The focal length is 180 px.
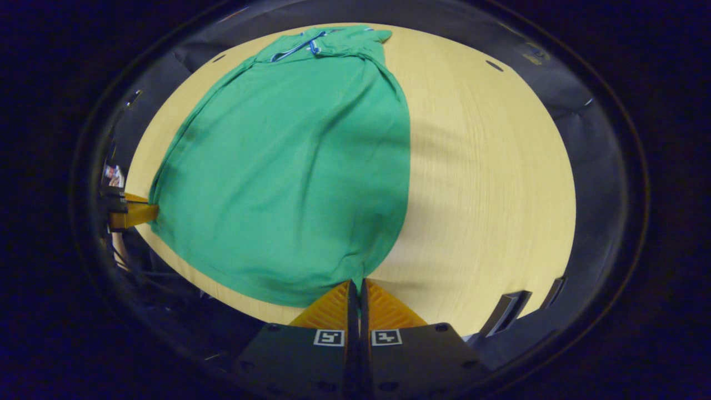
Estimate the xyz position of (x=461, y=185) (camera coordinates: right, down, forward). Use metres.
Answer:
(0.096, -0.020, 0.142)

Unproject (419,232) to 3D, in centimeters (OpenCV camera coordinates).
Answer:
(5.1, 2.5, 13.7)

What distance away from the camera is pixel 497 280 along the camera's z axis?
126 millimetres

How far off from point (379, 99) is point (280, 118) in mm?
105

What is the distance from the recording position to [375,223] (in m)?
0.138

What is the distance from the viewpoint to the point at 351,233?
0.449 ft

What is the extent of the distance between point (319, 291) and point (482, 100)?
0.329 m

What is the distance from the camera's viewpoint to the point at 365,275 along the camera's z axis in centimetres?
13.3

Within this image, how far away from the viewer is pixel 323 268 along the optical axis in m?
0.133

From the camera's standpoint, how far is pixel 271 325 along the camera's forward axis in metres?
0.063

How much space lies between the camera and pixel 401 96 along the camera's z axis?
151 millimetres

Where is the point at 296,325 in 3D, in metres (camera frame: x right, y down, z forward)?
(-0.033, 0.075, 0.072)

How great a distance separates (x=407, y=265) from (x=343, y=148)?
12.4cm

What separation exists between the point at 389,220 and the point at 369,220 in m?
0.015

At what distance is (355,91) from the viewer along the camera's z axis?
0.497ft

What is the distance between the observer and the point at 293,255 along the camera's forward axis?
0.134 meters

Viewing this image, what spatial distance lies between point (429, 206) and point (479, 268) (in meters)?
0.088

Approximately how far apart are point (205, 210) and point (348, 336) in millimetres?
189
